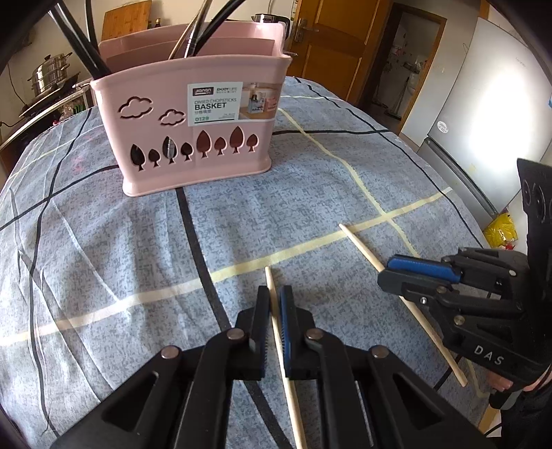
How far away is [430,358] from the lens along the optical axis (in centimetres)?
11.1

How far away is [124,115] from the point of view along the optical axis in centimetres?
10.2

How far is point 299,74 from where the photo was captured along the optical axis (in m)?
1.11

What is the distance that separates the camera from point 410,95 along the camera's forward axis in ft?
8.20

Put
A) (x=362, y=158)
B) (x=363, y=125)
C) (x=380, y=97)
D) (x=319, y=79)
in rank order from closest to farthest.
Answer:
1. (x=362, y=158)
2. (x=363, y=125)
3. (x=319, y=79)
4. (x=380, y=97)

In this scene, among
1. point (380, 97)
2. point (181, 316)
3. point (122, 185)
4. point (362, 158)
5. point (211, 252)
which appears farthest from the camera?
point (380, 97)

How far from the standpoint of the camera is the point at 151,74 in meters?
0.09

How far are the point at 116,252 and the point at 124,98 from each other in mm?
108

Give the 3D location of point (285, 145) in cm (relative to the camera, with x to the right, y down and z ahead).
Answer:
(1.4, -10.5, 22.8)

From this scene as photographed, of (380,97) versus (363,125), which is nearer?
(363,125)

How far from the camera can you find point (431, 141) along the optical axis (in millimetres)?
690

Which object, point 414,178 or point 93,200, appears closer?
point 93,200

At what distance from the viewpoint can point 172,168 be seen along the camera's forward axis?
15.8 cm

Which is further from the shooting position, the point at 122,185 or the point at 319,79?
the point at 319,79

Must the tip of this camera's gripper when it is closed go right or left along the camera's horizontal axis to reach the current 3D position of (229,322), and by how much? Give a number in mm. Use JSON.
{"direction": "left", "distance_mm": 25}

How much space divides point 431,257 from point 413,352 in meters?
0.10

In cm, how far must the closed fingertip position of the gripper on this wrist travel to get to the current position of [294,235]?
4.8

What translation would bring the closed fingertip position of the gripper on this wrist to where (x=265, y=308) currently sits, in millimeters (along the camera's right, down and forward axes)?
(-3, -1, -32)

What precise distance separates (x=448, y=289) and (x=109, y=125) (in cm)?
25.1

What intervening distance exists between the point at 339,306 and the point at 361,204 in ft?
0.35

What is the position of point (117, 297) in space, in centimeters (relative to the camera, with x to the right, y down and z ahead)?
(-10.0, 3.9, 10.6)

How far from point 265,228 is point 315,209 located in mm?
49

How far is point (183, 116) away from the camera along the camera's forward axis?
12.5cm

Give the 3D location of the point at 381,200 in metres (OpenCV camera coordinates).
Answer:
(0.113, -0.039, 0.199)

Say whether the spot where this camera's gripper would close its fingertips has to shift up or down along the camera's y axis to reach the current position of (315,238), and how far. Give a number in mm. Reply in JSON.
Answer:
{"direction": "up", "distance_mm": 34}

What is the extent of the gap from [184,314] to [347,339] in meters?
0.10

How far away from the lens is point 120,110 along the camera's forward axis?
9.7 cm
